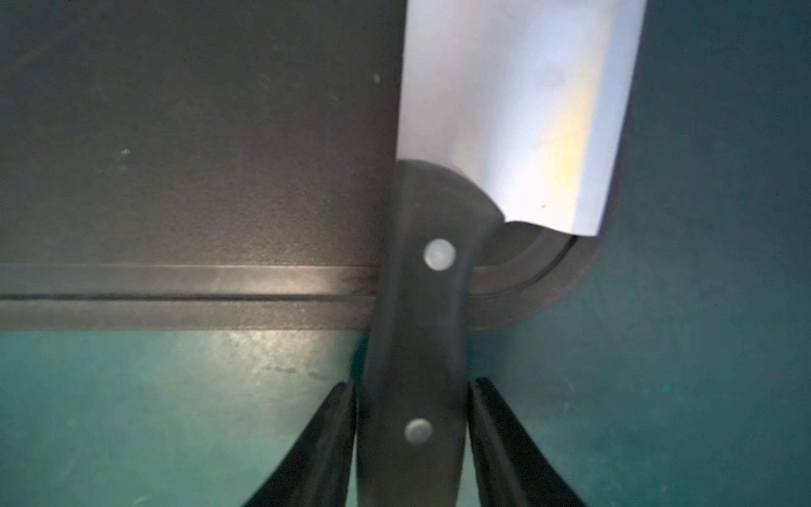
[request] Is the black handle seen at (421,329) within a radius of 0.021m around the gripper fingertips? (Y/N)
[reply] N.
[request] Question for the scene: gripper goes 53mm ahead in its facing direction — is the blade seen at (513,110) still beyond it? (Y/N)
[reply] N.
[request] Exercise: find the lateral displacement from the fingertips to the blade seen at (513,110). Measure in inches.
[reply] right 1.1
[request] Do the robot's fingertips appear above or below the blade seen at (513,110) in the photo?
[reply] Below.
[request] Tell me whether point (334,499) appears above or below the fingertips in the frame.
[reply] Below.
